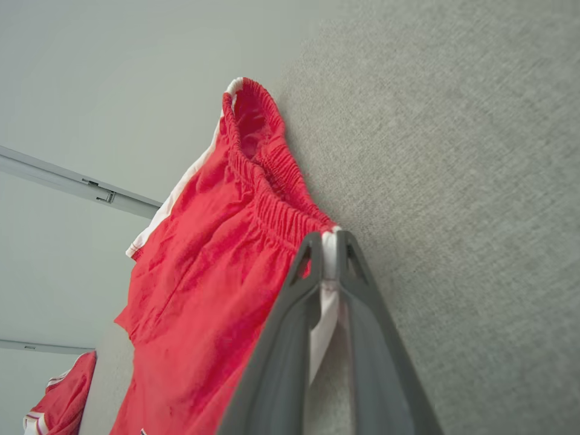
Compare the depth of the point at 513,186 and the point at 316,408. Which is farther? -> That's the point at 316,408.
Relative to the point at 560,351, how far back does the point at 342,215 sit? Roughly is fine. -> by 7 cm
What is the Euclidean distance between the point at 5,271 and the point at 560,351? Roughly is fine. -> roughly 122 cm
what is distance of the point at 5,271 to the camera
Roughly is fine. -> 90 cm, roughly.
How far is the point at 535,77 from me, looking through this camera? Roughly is fine. -> The camera is 9 cm from the point at 535,77.
Range to the point at 504,70? Roughly is fine. -> It's roughly 10 cm from the lens.
